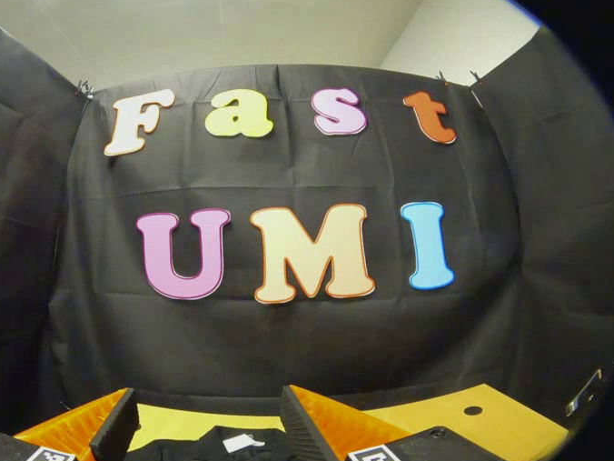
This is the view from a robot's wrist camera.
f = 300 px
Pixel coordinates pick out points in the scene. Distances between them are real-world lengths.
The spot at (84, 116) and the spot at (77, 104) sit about 7.9 centimetres from each other.
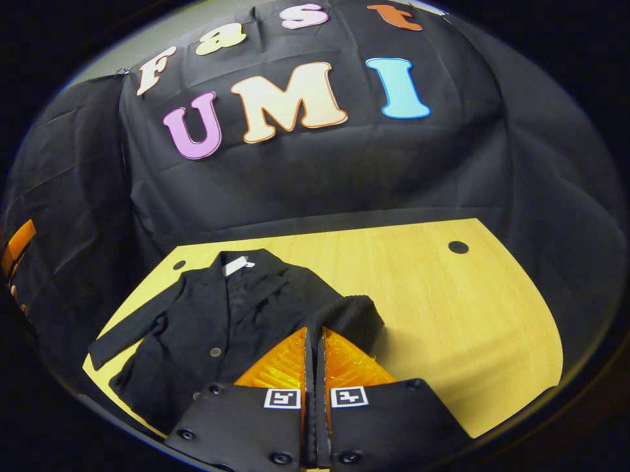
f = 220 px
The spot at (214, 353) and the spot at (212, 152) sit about 79.6 centimetres from each other.
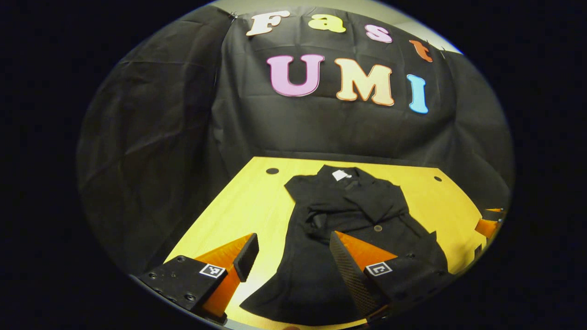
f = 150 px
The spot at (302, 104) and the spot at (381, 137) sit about 49.9 centimetres from each other.
